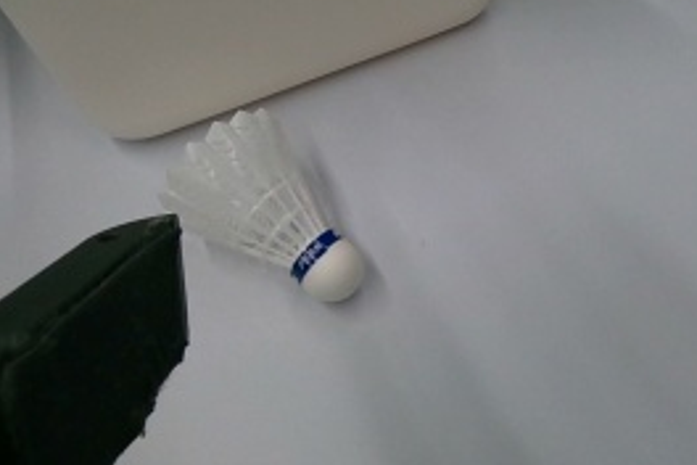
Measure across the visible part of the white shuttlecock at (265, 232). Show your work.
Actual size: about 7.0 cm
Edge pixels: (204, 139), (302, 287)
Apparent size = sqrt((302 - 204)^2 + (287 - 139)^2) = 178 px
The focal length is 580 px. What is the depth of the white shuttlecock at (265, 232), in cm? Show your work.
Distance from the camera = focal length * actual size / apparent size = 580 * 7.0 / 178 = 22.8 cm
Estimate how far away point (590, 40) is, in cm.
33.0
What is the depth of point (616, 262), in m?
0.240
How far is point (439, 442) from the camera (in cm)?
20.1
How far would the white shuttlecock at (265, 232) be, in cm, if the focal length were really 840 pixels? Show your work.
Distance from the camera = focal length * actual size / apparent size = 840 * 7.0 / 178 = 33.0 cm
